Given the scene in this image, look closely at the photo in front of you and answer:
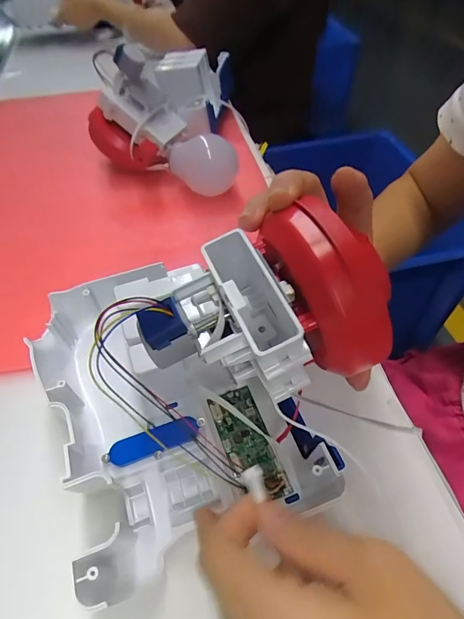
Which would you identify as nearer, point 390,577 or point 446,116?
point 390,577

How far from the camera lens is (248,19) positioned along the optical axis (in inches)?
29.38

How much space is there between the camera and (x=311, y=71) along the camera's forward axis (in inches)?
42.85

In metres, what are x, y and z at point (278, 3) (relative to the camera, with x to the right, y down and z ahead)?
(0.097, -0.632, 0.773)

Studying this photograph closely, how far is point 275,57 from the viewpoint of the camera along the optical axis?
0.907 metres

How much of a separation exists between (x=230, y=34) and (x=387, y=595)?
892 millimetres

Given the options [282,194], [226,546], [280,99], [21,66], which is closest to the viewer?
[226,546]

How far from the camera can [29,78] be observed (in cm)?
78.2

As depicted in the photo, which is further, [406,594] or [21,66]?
[21,66]

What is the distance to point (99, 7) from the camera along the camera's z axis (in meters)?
0.860

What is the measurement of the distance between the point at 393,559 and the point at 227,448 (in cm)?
12.4

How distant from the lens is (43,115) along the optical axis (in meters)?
0.518

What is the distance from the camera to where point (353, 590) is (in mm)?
118

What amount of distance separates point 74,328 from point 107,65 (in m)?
0.302

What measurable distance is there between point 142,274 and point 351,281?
162mm

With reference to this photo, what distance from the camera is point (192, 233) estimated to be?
373 mm

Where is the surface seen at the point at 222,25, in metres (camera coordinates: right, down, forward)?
(-0.019, -0.540, 0.711)

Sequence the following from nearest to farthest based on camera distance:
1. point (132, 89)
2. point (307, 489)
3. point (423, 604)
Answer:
1. point (423, 604)
2. point (307, 489)
3. point (132, 89)

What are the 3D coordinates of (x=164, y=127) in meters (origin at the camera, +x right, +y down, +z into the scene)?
(-0.082, -0.219, 0.452)

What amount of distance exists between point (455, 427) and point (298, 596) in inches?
11.29

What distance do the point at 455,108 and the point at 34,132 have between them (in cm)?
49.0

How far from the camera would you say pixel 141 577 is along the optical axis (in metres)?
0.192
